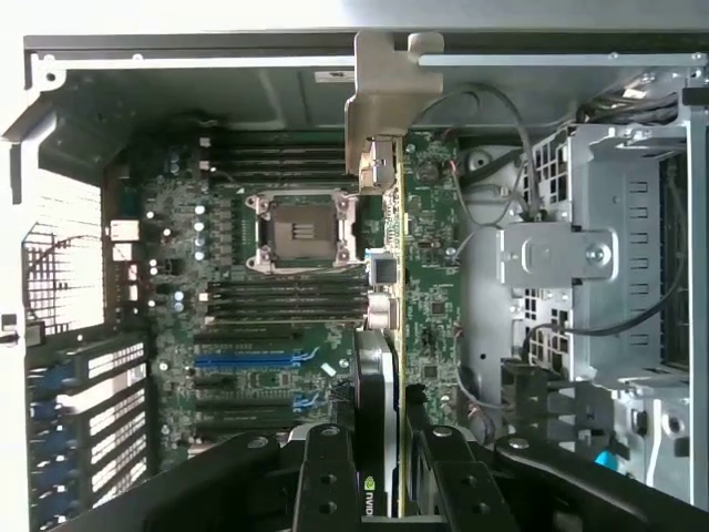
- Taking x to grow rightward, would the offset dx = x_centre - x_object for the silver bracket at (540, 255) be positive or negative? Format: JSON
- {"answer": "negative"}
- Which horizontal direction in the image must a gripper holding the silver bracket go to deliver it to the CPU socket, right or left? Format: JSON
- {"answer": "left"}
